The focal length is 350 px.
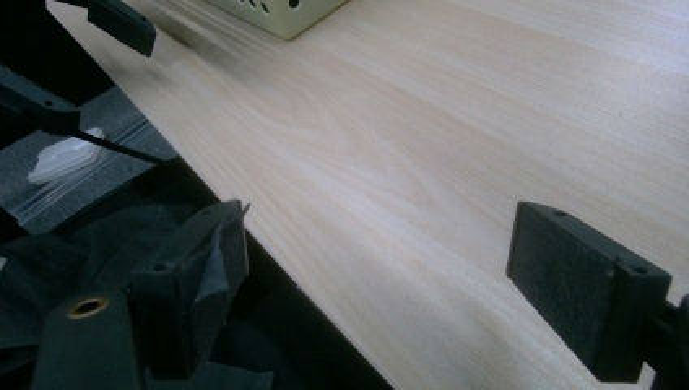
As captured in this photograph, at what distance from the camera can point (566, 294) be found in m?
0.076

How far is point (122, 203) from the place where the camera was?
1.223 feet

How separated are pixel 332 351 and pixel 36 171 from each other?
4.405ft

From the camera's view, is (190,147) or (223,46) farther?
(223,46)

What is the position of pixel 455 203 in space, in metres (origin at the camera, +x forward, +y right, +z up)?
(0.147, 0.047, -0.004)

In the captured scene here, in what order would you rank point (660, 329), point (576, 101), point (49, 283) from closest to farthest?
point (660, 329)
point (576, 101)
point (49, 283)

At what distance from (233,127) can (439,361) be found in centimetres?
15.8

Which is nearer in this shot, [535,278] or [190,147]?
[535,278]

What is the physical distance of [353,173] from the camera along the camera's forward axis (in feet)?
0.546

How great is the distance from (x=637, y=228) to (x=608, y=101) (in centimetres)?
6.7

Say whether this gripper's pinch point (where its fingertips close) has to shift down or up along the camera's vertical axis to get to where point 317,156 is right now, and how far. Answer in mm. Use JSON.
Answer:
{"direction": "up", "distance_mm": 26}

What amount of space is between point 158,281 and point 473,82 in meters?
0.176

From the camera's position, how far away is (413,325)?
0.123 m

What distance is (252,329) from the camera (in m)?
0.234

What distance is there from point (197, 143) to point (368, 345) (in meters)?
0.144

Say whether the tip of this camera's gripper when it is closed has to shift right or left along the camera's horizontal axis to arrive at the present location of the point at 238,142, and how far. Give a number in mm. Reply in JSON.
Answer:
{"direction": "left", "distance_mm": 67}

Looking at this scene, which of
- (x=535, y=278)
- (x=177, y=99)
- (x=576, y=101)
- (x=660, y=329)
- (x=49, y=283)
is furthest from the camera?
(x=49, y=283)

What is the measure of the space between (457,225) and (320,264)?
0.187 feet

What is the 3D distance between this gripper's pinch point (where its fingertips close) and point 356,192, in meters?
0.048

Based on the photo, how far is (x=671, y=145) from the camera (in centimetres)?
14.3

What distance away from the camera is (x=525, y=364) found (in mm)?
110

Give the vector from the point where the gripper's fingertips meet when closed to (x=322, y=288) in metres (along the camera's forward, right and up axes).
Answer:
(0.026, -0.017, -0.030)

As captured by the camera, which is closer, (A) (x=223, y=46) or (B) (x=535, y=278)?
(B) (x=535, y=278)

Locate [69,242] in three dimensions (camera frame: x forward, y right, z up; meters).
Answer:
(0.291, -0.228, -0.040)

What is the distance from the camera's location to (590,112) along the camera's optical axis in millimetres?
160

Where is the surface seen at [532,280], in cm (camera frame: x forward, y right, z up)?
(8.8, 4.7, -2.1)

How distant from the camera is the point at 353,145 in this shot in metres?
0.176
